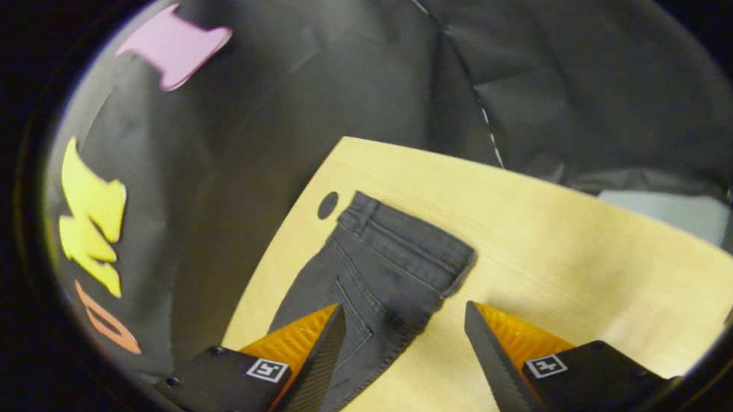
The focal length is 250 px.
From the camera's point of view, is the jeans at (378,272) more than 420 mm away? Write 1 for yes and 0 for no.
0
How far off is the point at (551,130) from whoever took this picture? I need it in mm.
The point at (551,130) sits about 560 mm away.
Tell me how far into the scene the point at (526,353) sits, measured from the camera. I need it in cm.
Roughly 6.6 cm from the viewpoint.
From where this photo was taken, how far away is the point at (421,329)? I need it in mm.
That's 172 mm.
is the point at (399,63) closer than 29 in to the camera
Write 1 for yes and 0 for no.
1
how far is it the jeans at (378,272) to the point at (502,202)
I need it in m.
About 0.141 m.
